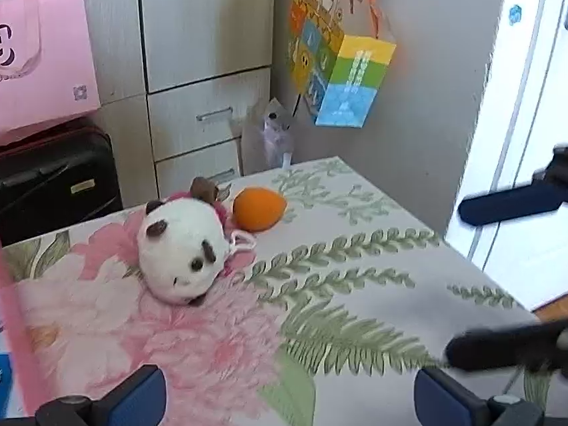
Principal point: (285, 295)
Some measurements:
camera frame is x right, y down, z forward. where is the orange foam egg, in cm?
(-2.4, -4.6, 45.8)

